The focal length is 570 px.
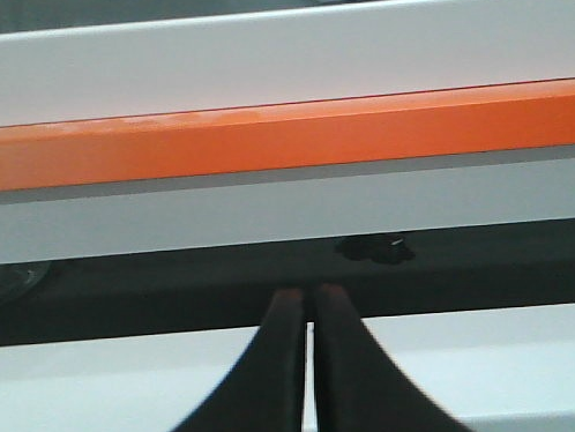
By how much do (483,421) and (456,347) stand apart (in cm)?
4.0

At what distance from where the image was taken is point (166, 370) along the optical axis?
25.9 centimetres

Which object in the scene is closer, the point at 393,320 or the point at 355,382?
the point at 355,382

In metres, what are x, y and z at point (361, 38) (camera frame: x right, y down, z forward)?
(0.030, -0.070, 0.222)

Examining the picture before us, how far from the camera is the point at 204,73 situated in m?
0.234

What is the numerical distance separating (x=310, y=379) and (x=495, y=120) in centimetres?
12.4

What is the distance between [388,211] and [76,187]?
0.424 ft

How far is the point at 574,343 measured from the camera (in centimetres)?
24.6

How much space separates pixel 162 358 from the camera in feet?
0.871

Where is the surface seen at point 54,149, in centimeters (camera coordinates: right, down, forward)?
(-9.1, -2.6, 22.5)

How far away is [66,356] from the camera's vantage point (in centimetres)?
27.3

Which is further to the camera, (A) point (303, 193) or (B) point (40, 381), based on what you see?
(B) point (40, 381)

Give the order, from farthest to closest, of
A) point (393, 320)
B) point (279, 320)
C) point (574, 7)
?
1. point (393, 320)
2. point (574, 7)
3. point (279, 320)

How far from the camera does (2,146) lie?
0.226 metres

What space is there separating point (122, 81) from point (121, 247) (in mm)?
72

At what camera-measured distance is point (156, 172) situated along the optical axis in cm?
22.8

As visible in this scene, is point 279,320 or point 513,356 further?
point 513,356

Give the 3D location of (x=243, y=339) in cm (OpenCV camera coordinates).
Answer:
(-2.1, 5.8, 27.2)

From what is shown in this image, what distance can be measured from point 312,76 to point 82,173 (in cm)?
10.0

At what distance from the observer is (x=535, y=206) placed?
0.772ft

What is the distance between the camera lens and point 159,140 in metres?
0.224

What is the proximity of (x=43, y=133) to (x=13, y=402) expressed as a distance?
0.382 feet

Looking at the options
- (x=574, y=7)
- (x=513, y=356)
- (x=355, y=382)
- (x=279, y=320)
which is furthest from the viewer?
(x=513, y=356)
